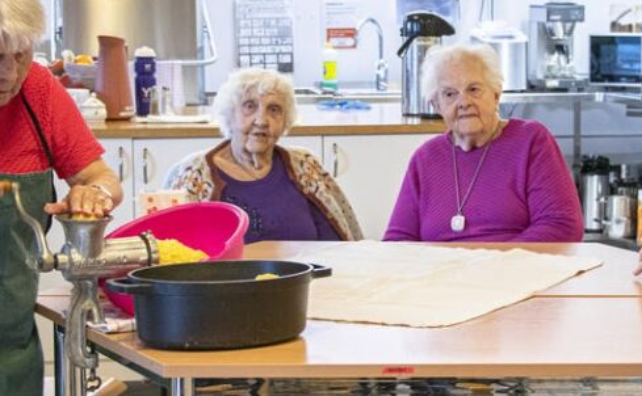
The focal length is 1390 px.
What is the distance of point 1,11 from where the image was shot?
2.33 m

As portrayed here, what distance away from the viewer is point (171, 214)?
295 centimetres

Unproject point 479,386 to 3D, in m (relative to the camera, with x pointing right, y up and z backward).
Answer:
(0.24, -0.28, -2.08)

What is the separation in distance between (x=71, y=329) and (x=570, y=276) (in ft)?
3.48

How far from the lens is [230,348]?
2.17 metres

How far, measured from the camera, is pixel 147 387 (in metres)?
4.79

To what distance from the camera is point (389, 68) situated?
767 centimetres

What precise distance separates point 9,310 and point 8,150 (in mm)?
285

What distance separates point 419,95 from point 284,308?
274 cm

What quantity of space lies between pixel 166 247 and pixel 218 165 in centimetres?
96

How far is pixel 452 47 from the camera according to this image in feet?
11.7

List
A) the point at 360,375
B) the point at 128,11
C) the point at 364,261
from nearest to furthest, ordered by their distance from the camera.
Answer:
the point at 360,375, the point at 364,261, the point at 128,11

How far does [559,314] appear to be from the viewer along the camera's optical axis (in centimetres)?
244

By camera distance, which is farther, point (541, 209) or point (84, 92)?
point (84, 92)

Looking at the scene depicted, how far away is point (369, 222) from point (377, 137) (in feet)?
0.95

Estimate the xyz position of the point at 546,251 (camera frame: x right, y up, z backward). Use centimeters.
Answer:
(52, -12, -317)

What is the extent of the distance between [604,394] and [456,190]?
4.75 feet

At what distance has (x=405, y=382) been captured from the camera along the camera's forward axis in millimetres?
2103

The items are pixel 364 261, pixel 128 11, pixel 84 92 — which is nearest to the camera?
pixel 364 261

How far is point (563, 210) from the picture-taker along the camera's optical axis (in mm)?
3389

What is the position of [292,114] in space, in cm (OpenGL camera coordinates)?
(-7, 21, -358)

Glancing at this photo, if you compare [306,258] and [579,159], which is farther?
[579,159]

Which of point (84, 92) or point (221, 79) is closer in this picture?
point (84, 92)
